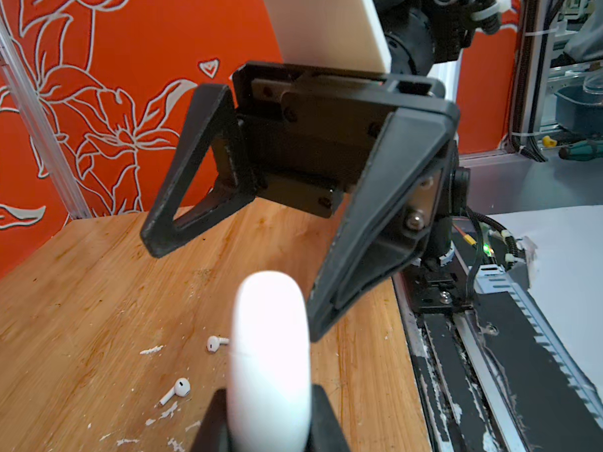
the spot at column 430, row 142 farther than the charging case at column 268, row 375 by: 0.043 m
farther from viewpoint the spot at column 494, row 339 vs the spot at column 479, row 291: The spot at column 479, row 291
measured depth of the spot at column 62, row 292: 0.525 m
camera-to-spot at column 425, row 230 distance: 0.147 m
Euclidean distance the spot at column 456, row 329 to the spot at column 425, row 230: 0.270 m
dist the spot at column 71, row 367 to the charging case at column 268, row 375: 0.441 m
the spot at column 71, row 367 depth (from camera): 0.389 m
